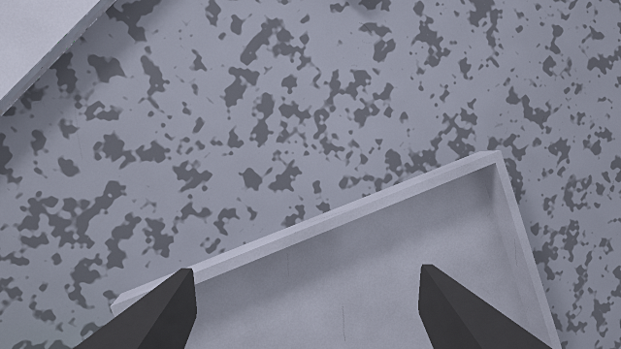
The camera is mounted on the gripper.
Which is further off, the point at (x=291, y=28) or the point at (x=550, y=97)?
the point at (x=550, y=97)

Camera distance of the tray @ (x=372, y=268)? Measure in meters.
0.185 m

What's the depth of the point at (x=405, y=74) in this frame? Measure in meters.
0.190 m

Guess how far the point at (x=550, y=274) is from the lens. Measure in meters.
0.209 m

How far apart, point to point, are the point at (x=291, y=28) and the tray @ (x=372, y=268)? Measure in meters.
0.118 m

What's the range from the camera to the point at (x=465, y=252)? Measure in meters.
0.195 m

